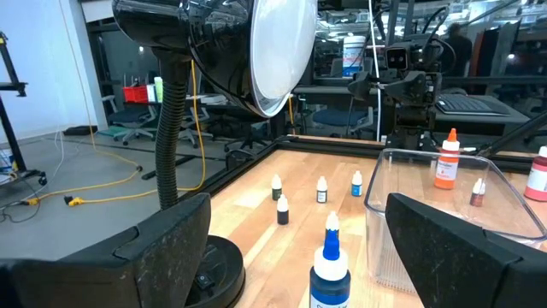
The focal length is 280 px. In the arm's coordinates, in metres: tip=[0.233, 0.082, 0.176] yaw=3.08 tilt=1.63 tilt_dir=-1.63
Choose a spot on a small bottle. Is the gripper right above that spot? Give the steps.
Small bottle: pixel (447, 163)
Where the gripper would land: below the picture
Error right in the picture ≈ 0.266 m
Error up in the picture ≈ 0.323 m
Picture right, in the arm's axes = (cos(yaw), sin(yaw)) = (cos(3.08), sin(3.08)) = (-0.998, 0.062)
Picture up, in the arm's axes = (-sin(yaw), cos(yaw)) = (-0.062, -0.998)
Move = error right × picture right + error up × picture up = 0.266 × (-0.998, 0.062) + 0.323 × (-0.062, -0.998) = (-0.285, -0.306) m
New position = tip + move = (0.233, 0.082) + (-0.285, -0.306) = (-0.052, -0.224) m
Distance to move = √((-0.285)² + (-0.306)²) = 0.418 m
Lined up (within 0.02 m)? 0.418 ≥ 0.02, so no
